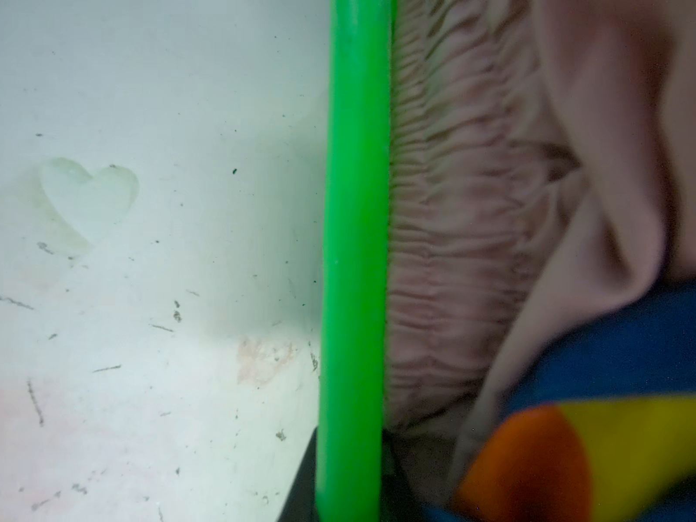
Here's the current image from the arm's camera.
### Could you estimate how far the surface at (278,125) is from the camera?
I'd estimate 16 centimetres.

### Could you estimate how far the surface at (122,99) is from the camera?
I'd estimate 13 centimetres.

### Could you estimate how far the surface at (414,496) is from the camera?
I'd estimate 7 centimetres.

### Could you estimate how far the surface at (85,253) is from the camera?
I'd estimate 12 centimetres.

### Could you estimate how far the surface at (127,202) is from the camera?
I'd estimate 13 centimetres.

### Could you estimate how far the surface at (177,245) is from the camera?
I'd estimate 14 centimetres.

